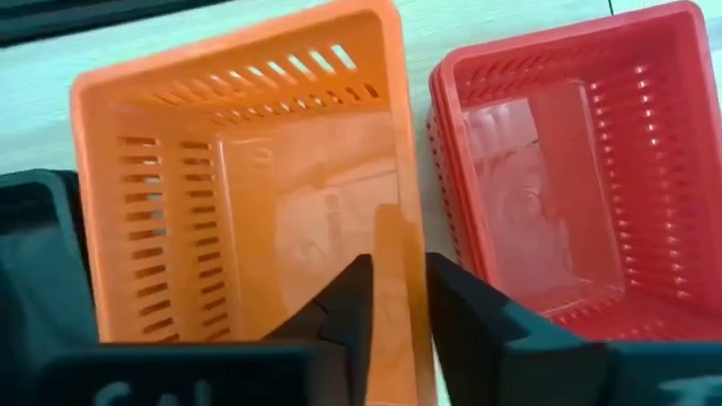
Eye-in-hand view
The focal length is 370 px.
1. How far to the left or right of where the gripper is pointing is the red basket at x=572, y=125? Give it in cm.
11.8 to the right
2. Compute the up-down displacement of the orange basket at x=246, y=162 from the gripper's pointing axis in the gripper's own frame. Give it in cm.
1.8 up
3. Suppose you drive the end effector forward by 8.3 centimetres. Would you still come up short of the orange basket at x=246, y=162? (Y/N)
N
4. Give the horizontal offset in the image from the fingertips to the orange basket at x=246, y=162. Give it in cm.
6.3 to the left
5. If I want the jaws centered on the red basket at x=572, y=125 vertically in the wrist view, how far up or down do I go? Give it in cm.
2.6 up
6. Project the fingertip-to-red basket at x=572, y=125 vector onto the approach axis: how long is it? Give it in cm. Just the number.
13.2
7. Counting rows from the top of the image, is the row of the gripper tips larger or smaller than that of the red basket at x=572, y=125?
larger
